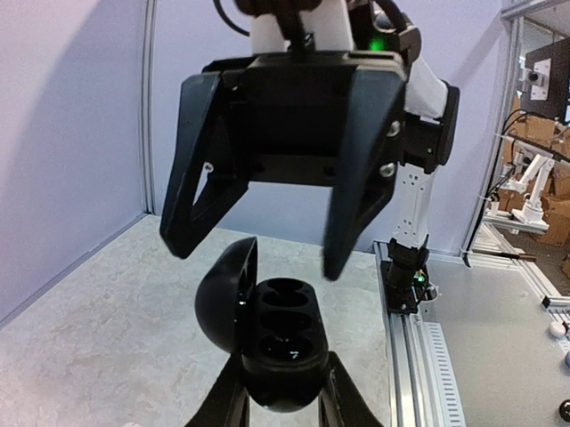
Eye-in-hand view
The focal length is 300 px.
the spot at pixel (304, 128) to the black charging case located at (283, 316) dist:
9.3 centimetres
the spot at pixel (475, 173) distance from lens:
72.8 centimetres
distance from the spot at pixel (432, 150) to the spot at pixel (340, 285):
37.1 centimetres
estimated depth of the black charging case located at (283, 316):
8.8 centimetres
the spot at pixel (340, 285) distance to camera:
67.1 centimetres
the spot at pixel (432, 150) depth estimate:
43.4 centimetres
